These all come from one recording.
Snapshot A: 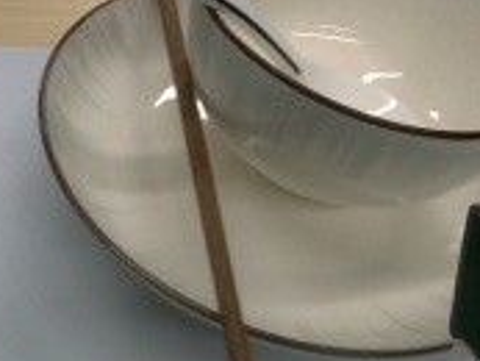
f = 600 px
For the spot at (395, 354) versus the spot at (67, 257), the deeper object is the spot at (67, 257).
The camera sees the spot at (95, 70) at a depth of 9 inches.
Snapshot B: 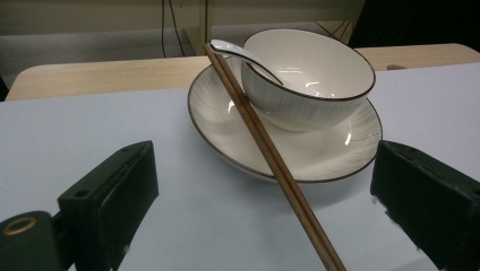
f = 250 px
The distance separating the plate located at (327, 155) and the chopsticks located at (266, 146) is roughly 3 inches.
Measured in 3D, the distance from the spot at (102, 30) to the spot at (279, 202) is 53 inches.
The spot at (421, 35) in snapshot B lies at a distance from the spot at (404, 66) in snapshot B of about 32 inches.
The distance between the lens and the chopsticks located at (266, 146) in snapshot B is 7 inches.
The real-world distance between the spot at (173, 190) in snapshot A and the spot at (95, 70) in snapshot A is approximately 2 inches.
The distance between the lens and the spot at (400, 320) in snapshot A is 7 inches.
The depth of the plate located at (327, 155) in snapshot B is 9 inches.
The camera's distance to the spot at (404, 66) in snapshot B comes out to 16 inches.
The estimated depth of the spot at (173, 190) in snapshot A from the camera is 8 inches.
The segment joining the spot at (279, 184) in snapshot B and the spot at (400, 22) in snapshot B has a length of 46 inches.
